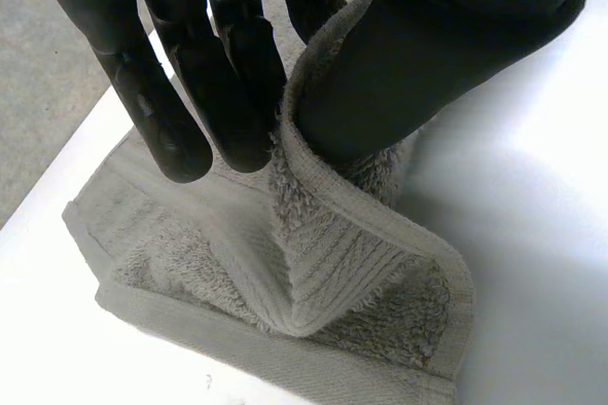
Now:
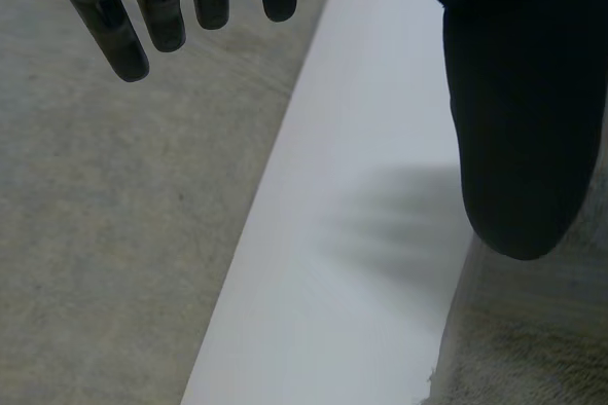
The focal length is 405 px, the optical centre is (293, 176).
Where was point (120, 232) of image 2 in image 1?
out of view
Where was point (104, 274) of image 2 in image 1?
out of view
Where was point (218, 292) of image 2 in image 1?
[9, 214]
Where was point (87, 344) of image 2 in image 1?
out of view
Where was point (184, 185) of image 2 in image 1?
out of view
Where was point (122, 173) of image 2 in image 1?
out of view
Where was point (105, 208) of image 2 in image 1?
out of view
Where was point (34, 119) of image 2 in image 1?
out of view
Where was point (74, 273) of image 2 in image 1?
out of view
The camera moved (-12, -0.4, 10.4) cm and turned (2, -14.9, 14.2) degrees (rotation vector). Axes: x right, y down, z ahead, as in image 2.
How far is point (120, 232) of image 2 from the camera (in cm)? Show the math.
Same point in image 1: out of view, so can't triangulate
Depth ≈ 52.2 cm
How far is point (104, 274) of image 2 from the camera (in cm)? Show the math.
Same point in image 1: out of view, so can't triangulate
Depth ≈ 51.4 cm
